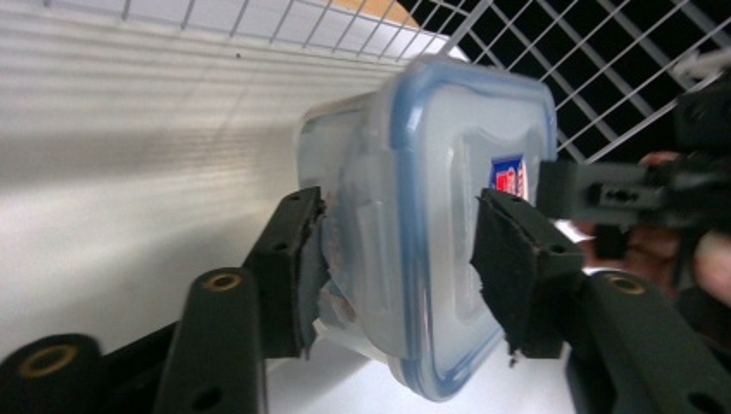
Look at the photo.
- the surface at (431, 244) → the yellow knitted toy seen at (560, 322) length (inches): yellow knitted toy not visible
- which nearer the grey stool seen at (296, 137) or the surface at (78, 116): no grey stool in view
- nearer the camera, the surface at (52, 352) or the surface at (50, 245): surface at (52, 352)
- the surface at (226, 45) distance to camera (inches): 7.5
